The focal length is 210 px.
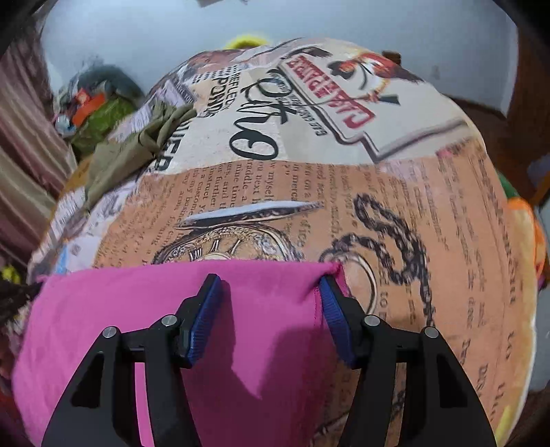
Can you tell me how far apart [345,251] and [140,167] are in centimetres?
30.3

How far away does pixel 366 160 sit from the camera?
0.578 feet

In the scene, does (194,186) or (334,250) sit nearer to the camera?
(334,250)

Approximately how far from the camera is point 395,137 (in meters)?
0.172

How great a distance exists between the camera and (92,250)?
18.0 cm

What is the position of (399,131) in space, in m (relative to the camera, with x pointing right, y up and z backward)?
(0.134, 0.099, -0.172)

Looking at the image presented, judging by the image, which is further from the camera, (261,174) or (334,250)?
(261,174)

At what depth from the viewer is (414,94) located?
17.9 centimetres

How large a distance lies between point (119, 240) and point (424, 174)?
306mm

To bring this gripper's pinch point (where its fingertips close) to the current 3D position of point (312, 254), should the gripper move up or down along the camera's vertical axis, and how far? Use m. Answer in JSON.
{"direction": "up", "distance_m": 0.020}

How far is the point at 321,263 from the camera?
0.359 ft

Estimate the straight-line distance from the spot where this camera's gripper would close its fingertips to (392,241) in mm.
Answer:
89

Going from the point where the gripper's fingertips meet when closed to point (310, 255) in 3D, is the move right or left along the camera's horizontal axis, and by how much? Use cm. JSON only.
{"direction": "right", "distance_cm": 2.5}

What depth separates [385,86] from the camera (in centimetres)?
20.2

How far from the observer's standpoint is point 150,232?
188 mm

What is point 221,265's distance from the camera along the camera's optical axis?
0.406ft

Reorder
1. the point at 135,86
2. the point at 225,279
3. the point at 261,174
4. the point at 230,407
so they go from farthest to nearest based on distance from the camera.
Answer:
1. the point at 135,86
2. the point at 261,174
3. the point at 225,279
4. the point at 230,407

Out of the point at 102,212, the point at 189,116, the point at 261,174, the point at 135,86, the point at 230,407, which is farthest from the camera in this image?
the point at 135,86

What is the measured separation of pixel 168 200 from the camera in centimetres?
21.2

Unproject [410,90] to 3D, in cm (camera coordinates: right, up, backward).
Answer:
(18.1, 17.6, -18.3)

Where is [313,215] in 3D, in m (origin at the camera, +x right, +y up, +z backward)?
(0.033, 0.009, -0.153)

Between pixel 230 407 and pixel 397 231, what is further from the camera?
pixel 397 231

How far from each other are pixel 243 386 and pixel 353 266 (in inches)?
3.71

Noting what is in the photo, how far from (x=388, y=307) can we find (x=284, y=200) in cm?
11.3

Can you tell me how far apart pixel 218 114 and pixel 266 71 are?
0.174 meters

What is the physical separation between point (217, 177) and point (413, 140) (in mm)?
203

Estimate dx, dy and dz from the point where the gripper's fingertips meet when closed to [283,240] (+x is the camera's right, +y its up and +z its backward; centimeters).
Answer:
(0.9, 2.8, -1.5)
